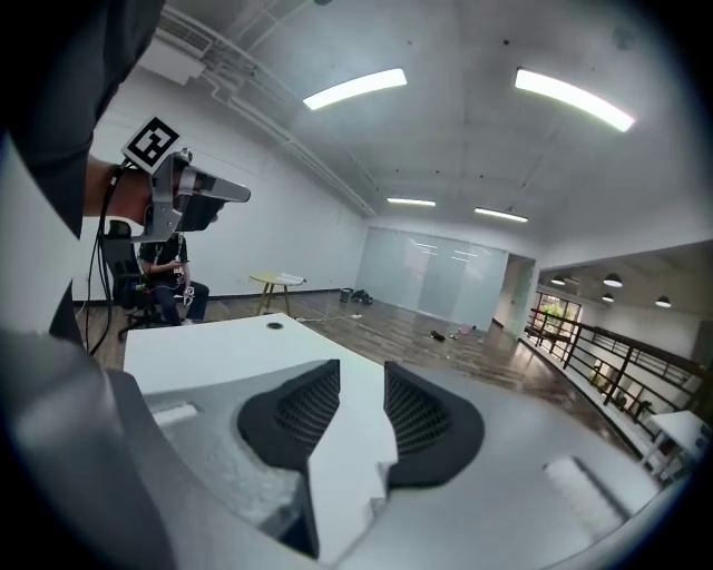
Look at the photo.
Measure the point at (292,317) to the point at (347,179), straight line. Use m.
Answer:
Roughly 3.28 m
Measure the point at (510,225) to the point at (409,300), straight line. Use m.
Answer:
Roughly 3.38 m
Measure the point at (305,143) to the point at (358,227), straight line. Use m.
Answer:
Roughly 2.69 m
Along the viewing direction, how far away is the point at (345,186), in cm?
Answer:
Roughly 318 cm
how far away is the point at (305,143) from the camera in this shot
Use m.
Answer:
Roughly 2.41 m
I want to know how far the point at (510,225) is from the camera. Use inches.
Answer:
Roughly 134 in
